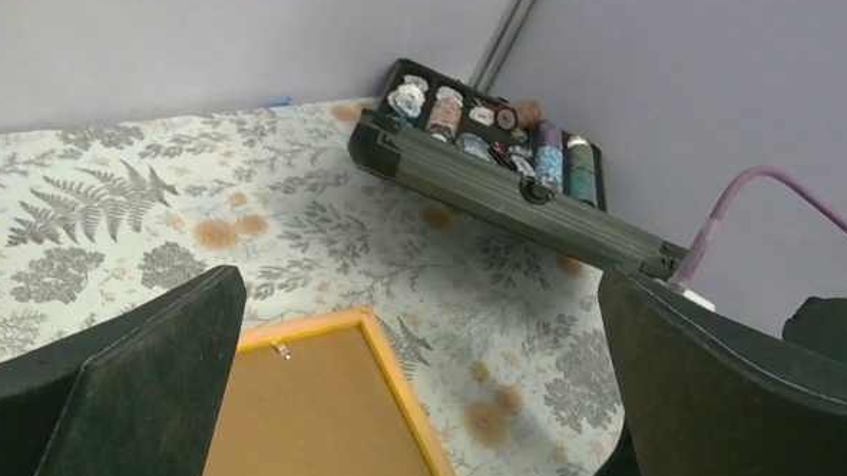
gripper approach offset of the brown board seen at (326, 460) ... 6.6 cm
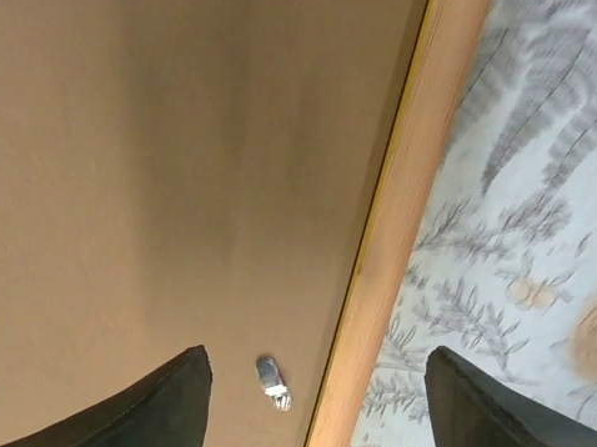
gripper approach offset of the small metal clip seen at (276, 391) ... 2.3 cm
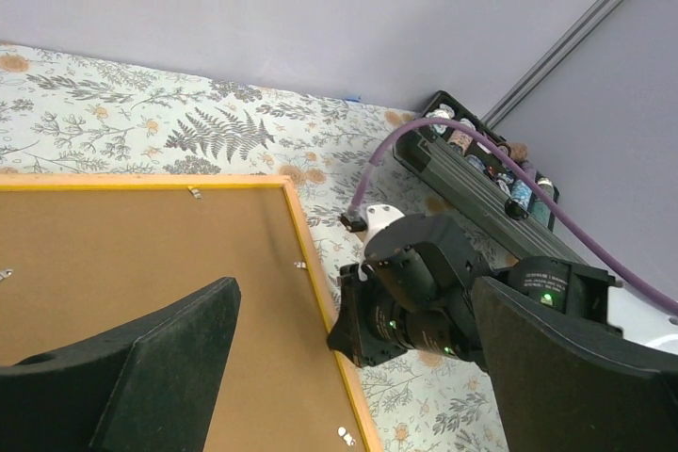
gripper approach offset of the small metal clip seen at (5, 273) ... 12.3 cm
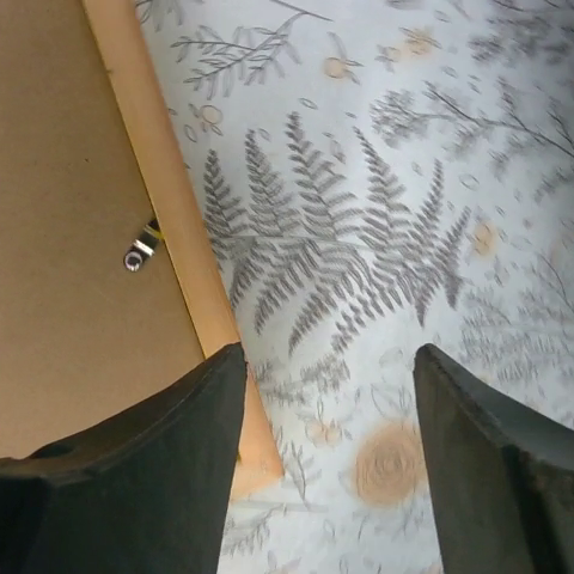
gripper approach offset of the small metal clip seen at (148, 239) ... 5.7 cm
